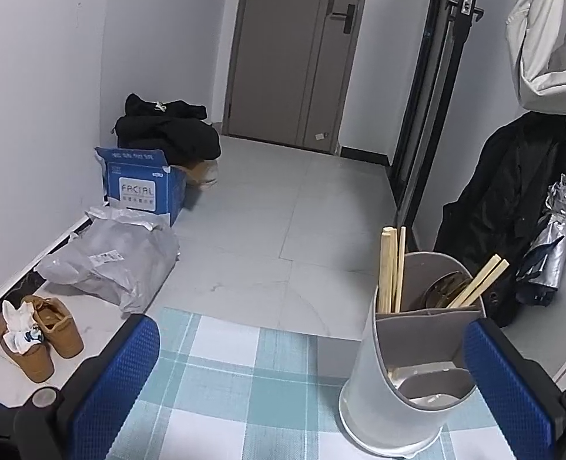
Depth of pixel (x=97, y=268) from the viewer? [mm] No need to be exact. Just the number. 896
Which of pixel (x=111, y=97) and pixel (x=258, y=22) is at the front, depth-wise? pixel (x=111, y=97)
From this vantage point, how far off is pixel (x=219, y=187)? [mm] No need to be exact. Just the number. 1825
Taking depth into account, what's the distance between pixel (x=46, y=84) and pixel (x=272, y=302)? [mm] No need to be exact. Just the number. 967
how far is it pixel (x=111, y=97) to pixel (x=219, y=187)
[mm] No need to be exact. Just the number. 754
